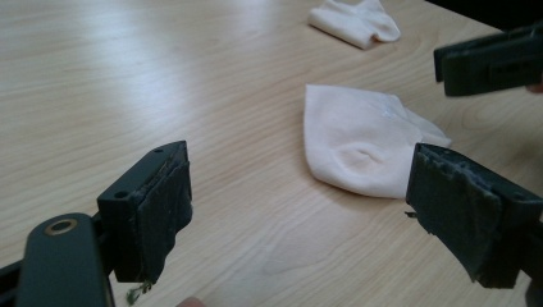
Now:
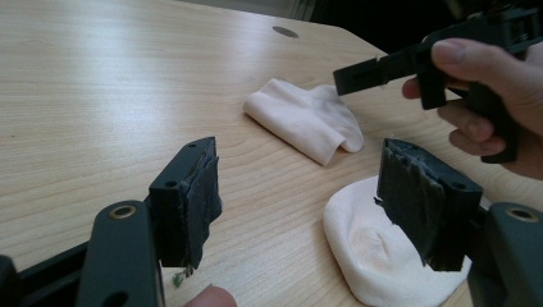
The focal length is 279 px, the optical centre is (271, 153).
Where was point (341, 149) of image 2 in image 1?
moved
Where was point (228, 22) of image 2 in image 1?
out of view
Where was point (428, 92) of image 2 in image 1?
moved
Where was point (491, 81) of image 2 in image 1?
out of view
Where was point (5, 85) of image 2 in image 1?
out of view
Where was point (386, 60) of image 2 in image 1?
moved
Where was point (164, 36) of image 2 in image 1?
[86, 21]
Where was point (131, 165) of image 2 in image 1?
[9, 173]
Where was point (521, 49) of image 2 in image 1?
out of view
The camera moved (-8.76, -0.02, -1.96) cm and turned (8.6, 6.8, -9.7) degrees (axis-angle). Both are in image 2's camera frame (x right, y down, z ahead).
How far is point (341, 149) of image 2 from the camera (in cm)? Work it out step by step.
In image 1: it moved, so can't triangulate
Depth by eye ≈ 23.7 cm
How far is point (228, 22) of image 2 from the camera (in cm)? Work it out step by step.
In image 1: out of view, so can't triangulate
Depth by eye ≈ 42.2 cm
